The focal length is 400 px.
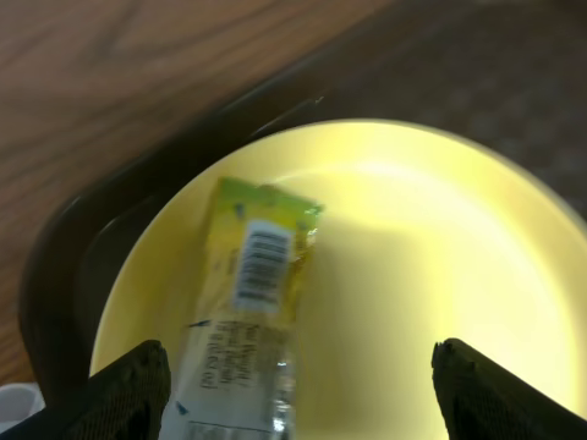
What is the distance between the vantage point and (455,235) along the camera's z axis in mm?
159

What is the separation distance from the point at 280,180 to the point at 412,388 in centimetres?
9.5

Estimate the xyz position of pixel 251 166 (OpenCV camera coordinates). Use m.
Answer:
(-0.017, -0.022, 0.163)

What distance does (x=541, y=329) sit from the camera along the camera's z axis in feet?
0.474

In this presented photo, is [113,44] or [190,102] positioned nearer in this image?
[190,102]

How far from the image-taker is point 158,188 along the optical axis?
18.8 cm

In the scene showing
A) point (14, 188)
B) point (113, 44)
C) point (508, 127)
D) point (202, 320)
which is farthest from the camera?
point (113, 44)

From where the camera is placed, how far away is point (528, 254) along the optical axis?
14.9 centimetres

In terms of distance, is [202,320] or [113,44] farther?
[113,44]

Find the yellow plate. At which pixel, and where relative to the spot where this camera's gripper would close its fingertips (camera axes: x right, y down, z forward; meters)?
(454,245), offset (0.064, -0.024, 0.064)

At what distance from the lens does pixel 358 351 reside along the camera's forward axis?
0.151 meters

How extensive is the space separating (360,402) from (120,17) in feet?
0.791

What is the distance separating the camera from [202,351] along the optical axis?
0.422 feet

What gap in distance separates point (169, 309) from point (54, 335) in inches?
2.10

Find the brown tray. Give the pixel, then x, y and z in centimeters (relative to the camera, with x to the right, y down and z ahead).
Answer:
[541, 84], at (11.7, -6.4, 18.4)

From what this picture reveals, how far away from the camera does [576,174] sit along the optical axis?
168 millimetres

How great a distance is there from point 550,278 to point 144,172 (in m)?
0.178

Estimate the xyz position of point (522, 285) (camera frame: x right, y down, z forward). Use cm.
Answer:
(8.8, 2.5, 15.0)

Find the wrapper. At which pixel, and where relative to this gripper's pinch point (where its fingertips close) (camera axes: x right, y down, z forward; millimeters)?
(253, 293), offset (-14, -9, 41)

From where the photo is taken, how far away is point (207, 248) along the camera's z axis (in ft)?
0.485
